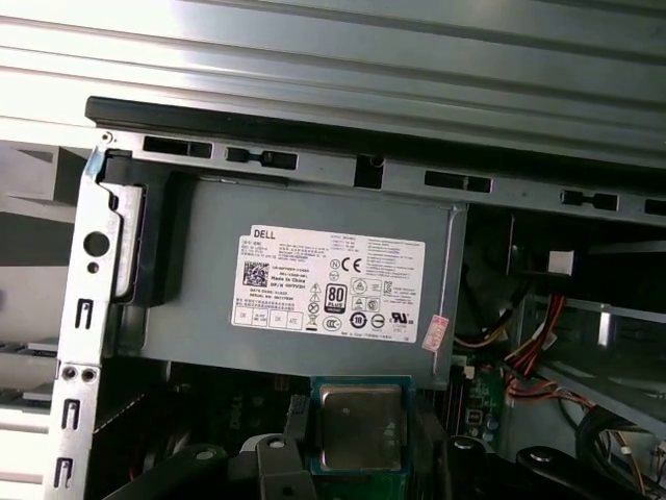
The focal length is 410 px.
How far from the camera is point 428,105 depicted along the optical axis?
1.104 ft

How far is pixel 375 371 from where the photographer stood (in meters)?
0.17

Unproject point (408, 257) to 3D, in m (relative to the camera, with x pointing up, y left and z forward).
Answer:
(-0.001, -0.032, 0.173)

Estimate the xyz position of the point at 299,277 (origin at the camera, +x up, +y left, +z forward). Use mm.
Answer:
(-9, 14, 172)

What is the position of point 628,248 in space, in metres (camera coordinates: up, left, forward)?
(0.004, -0.165, 0.228)

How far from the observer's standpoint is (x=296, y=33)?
0.33m

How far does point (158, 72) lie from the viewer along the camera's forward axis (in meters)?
0.33

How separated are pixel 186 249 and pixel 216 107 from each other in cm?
20.2

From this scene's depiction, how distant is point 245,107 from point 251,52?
0.05m

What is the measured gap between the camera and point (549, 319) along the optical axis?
275 mm

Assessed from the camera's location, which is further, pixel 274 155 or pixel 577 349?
pixel 577 349

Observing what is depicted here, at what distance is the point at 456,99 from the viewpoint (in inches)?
13.28

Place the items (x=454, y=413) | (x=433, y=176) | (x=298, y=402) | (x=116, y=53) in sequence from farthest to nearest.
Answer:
(x=116, y=53) > (x=454, y=413) > (x=433, y=176) > (x=298, y=402)

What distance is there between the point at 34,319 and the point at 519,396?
0.38 meters

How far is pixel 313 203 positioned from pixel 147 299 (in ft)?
0.25

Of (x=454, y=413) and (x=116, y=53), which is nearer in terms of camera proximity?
(x=454, y=413)

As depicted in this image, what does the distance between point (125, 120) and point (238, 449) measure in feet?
0.82

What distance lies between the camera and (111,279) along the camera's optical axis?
0.15 m

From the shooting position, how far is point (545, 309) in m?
0.32

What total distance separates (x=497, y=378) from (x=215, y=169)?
10.46 inches

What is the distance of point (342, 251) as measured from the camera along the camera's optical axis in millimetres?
172

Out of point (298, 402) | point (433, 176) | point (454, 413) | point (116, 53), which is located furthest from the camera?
point (116, 53)

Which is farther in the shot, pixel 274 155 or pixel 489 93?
pixel 489 93
